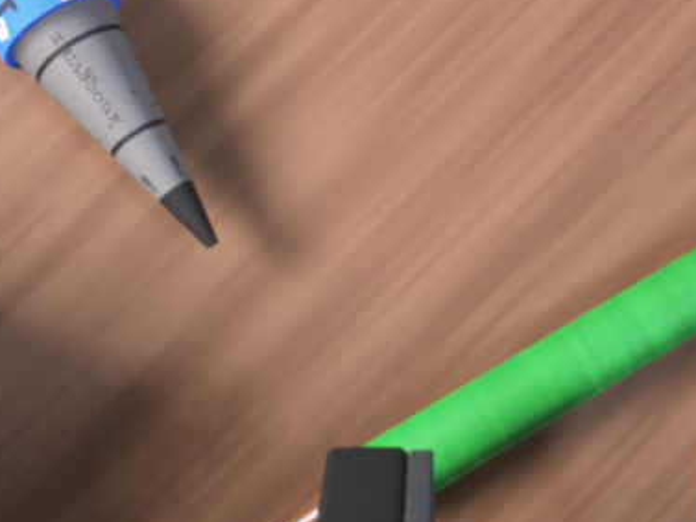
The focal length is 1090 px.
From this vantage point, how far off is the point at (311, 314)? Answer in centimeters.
roughly 12.9 centimeters
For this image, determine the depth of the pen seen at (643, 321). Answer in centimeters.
roughly 11.9 centimeters
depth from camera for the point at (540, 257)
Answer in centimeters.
roughly 12.8 centimeters
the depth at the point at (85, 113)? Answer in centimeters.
roughly 12.0 centimeters
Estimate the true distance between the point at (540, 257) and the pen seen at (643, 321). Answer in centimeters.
roughly 1.5 centimeters
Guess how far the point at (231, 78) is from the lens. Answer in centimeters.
roughly 13.1 centimeters
